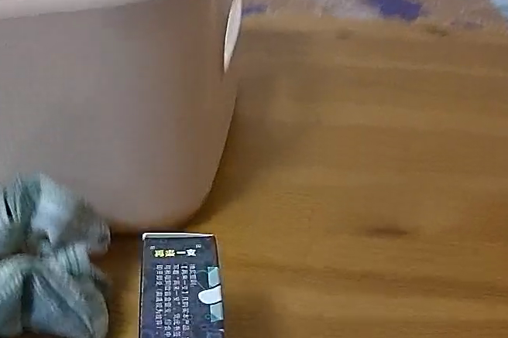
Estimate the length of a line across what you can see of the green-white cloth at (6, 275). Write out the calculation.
Real span ≈ 6.0 cm
Endpoints: (0, 336), (18, 179)
Apparent span = √((18 − 0)² + (336 − 179)²) = 158 px
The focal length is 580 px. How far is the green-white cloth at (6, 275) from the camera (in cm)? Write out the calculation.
Distance from the camera = focal length × real span ÷ apparent span = 580 × 6.0 ÷ 158 = 22.0 cm
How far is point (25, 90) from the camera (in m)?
0.212
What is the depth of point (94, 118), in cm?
21.9
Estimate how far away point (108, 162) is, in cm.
23.5
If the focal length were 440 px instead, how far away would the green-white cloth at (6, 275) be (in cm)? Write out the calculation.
Distance from the camera = focal length × real span ÷ apparent span = 440 × 6.0 ÷ 158 = 16.7 cm
